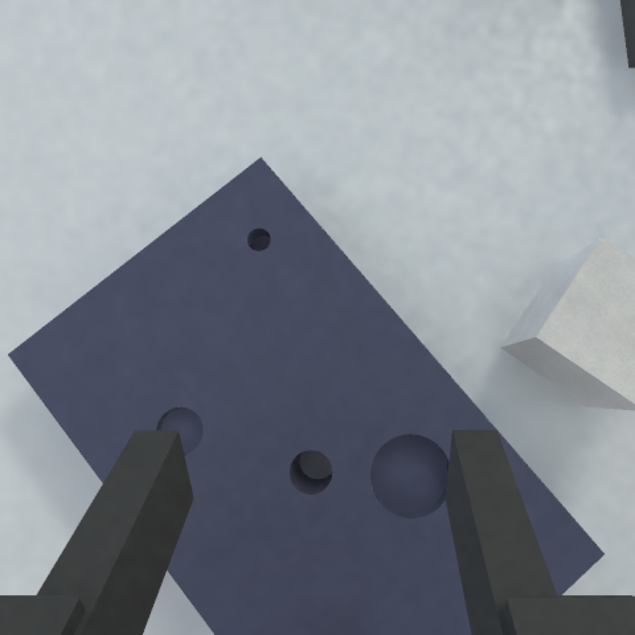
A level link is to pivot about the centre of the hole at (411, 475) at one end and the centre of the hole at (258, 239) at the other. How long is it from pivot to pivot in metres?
0.10
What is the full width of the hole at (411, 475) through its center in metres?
0.03
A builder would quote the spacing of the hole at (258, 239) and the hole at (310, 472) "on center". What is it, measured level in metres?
0.08
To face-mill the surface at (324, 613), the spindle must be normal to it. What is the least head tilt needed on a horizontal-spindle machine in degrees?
90
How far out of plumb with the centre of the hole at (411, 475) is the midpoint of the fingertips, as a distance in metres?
0.03
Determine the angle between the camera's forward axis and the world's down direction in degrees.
10
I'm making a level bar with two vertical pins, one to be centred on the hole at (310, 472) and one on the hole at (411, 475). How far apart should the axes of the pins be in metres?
0.03
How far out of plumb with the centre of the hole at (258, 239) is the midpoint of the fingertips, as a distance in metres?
0.07
